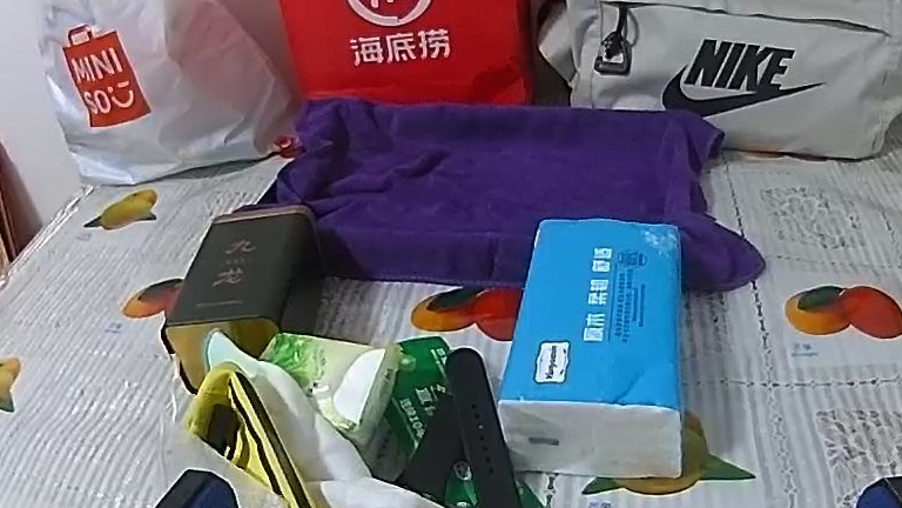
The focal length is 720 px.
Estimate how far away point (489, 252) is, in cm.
48.7
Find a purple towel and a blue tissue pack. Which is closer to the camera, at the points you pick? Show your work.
Purple towel: at (444, 189), depth ≈ 59.8 cm
Blue tissue pack: at (593, 371), depth ≈ 34.7 cm
Compare the depths: 34.7 < 59.8
Closer to the camera: blue tissue pack
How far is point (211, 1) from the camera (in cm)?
60.8
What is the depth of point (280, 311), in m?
0.405
